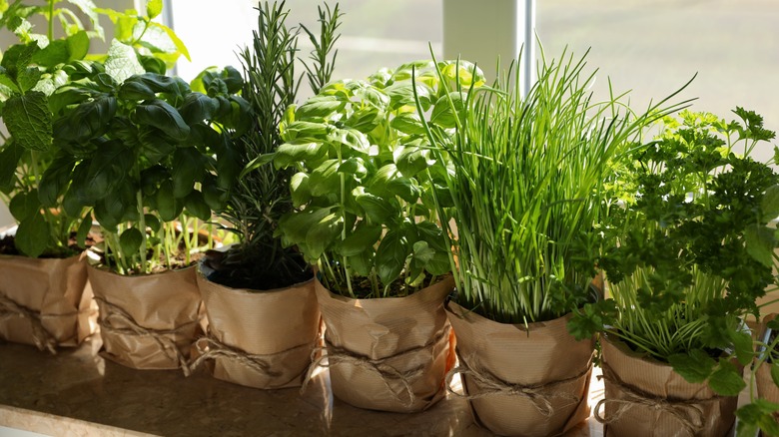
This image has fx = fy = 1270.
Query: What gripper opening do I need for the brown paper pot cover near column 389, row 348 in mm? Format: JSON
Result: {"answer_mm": 117}
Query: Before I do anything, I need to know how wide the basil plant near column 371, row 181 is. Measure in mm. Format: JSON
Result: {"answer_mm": 147}
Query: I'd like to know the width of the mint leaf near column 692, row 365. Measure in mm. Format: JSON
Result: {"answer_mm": 34}
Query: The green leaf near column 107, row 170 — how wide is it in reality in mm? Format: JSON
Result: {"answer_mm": 33}
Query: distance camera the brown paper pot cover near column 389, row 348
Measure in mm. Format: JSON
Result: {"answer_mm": 1131}
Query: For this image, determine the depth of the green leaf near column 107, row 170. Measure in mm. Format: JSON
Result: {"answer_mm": 1122}
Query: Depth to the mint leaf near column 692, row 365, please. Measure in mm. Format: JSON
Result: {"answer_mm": 973}
